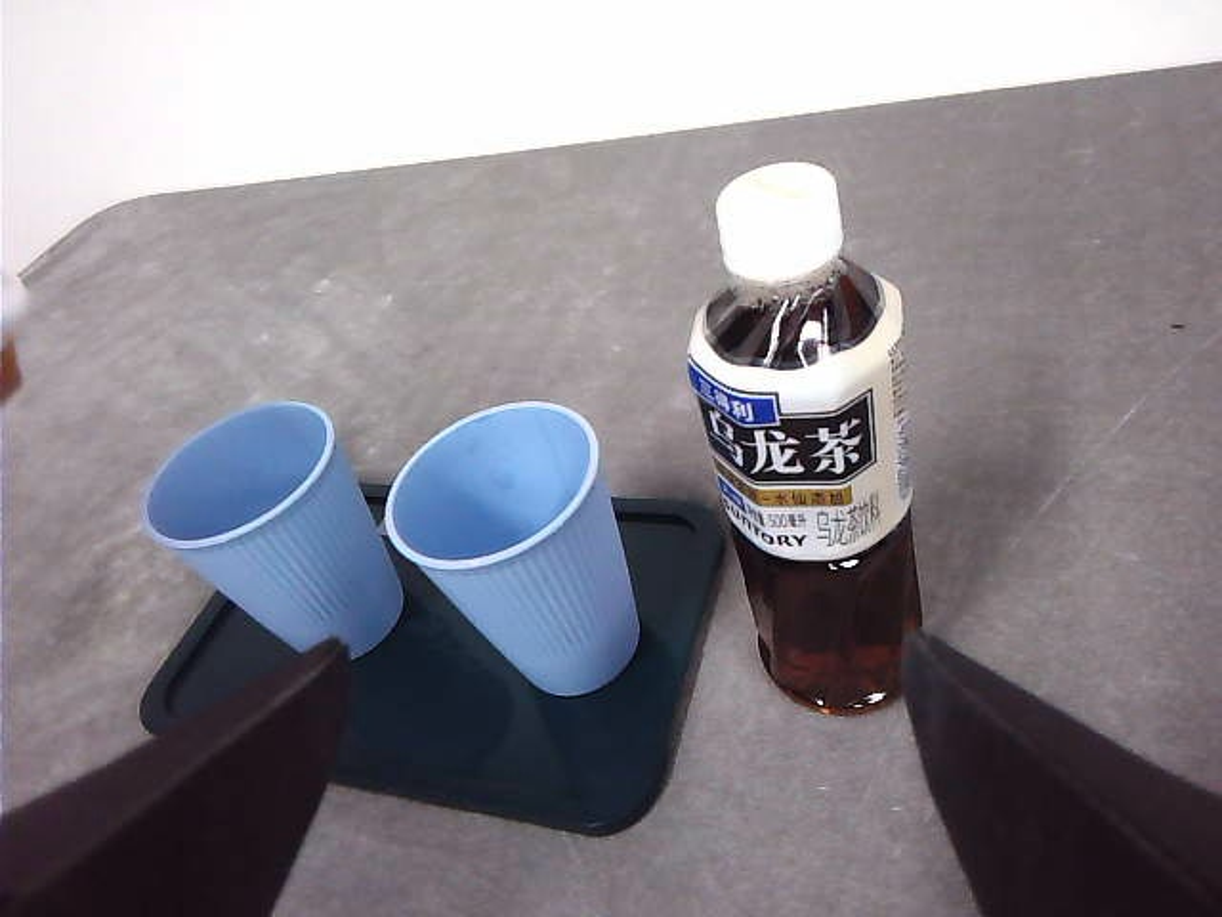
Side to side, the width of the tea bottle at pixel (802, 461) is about 5 cm.
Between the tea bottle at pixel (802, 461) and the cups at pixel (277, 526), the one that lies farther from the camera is the cups.
